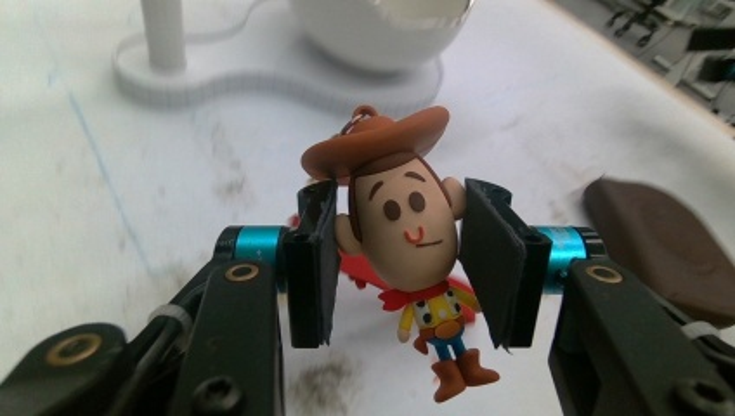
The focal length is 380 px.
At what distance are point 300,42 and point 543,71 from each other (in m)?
0.295

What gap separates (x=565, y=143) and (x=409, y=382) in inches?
11.02

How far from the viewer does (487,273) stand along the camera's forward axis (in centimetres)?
9.4

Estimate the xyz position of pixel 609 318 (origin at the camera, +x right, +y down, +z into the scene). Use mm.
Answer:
(39, 18, 60)

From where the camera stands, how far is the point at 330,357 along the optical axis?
6.51 inches

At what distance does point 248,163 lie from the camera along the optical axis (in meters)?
0.219

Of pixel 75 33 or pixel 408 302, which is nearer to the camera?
pixel 408 302

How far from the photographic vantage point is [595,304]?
0.064 meters

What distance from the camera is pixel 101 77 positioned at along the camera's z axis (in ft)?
0.743

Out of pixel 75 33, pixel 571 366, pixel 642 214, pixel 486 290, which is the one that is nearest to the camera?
pixel 571 366

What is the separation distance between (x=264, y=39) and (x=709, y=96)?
11.716 feet

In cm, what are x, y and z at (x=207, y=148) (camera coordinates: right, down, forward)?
(-9.3, -3.5, 21.7)

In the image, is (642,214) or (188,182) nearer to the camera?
(188,182)

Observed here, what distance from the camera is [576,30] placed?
22.73 inches

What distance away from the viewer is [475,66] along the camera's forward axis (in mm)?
390

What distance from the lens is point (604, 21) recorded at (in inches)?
124.27

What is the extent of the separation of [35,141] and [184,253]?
0.099 metres

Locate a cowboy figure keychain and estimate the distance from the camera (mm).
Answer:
[408,234], 98 mm
